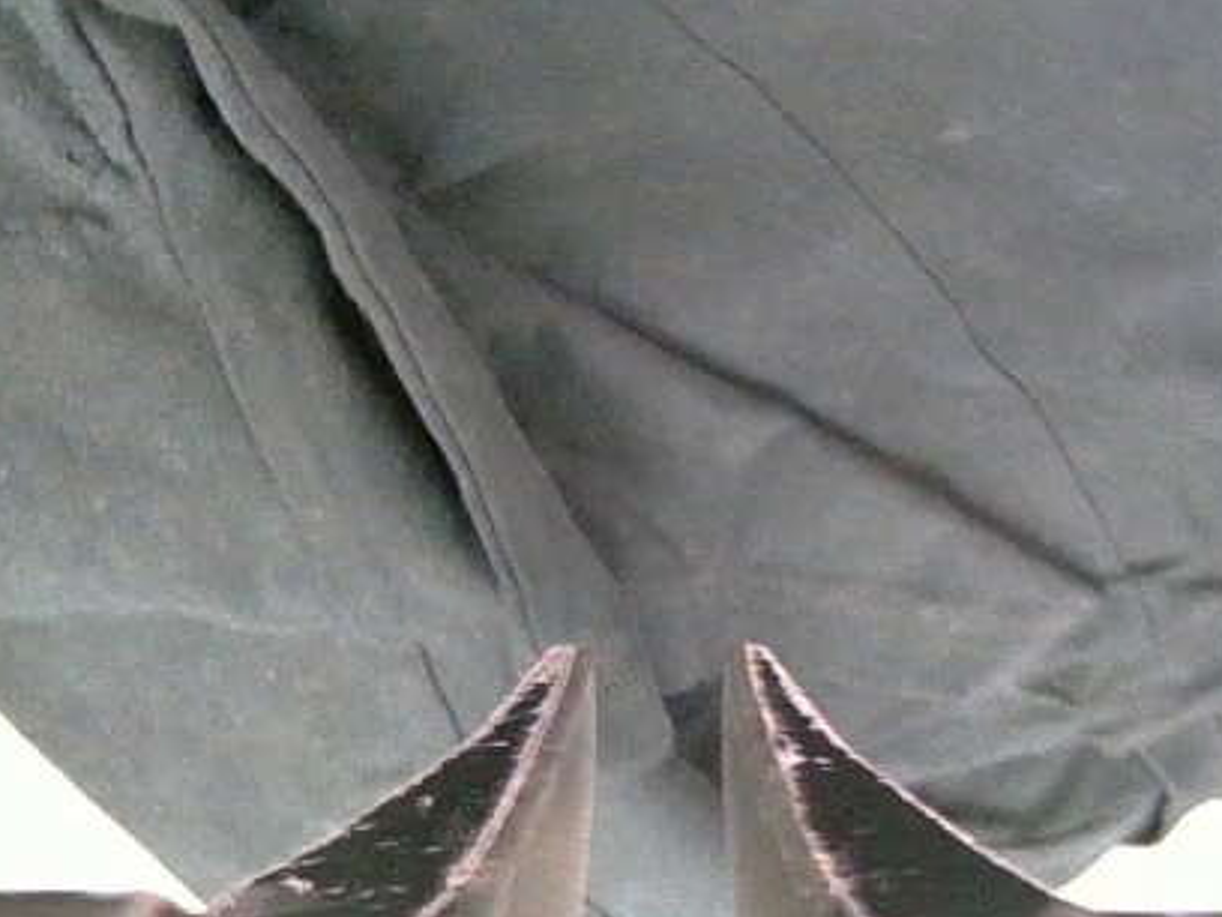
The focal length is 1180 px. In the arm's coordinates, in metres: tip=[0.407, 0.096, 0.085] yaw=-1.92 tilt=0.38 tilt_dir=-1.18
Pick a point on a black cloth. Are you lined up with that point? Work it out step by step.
Black cloth: at (342, 241)
Going straight down, the gripper lands at: (559, 428)
Error right in the image: about -0.029 m
Error up in the image: about 0.045 m
Image right, in the arm's axes = (cos(yaw), sin(yaw)) = (cos(-1.92), sin(-1.92)) = (-0.342, -0.940)
Image up, in the arm's axes = (-sin(yaw), cos(yaw)) = (0.940, -0.342)
Move = error right * image right + error up * image up = -0.029 * (-0.342, -0.940) + 0.045 * (0.940, -0.342) = (0.052, 0.012) m
New position = tip + move = (0.407, 0.096) + (0.052, 0.012) = (0.459, 0.108) m
Distance to move = sqrt(0.052^2 + 0.012^2) = 0.053 m
Lined up (within 0.02 m)? 0.053 >= 0.02, so no
